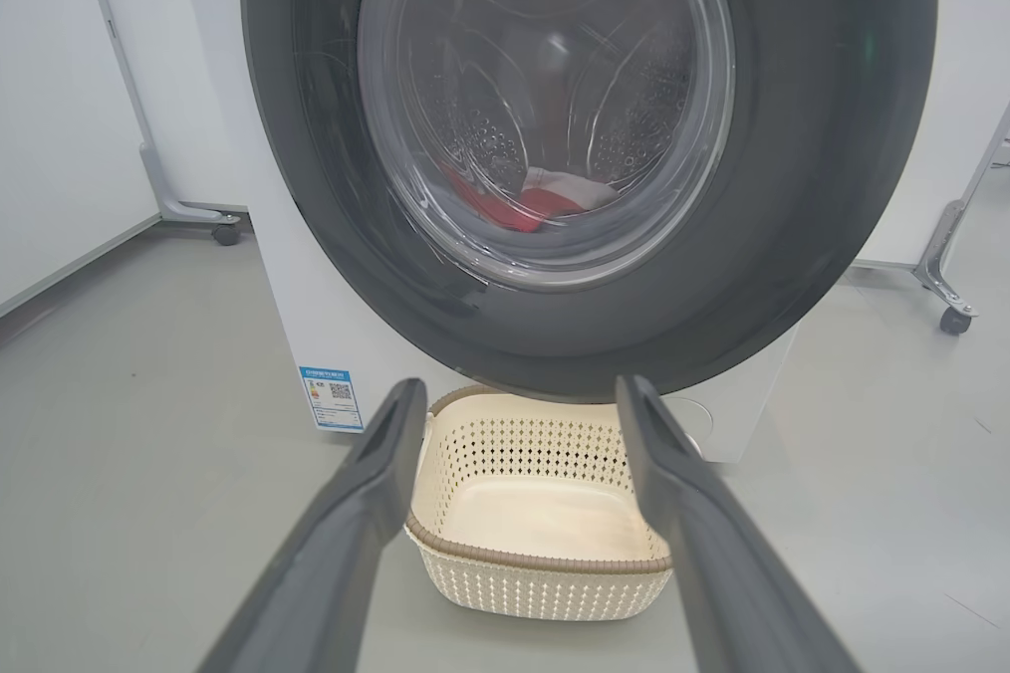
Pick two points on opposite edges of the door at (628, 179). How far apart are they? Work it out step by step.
Physical span ≈ 46.8 cm
Endpoints: (283, 179), (897, 179)
Span in the image = 897 − 283 = 614 px
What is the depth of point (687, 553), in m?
0.073
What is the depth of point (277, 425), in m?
0.721
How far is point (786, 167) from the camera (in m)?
0.289
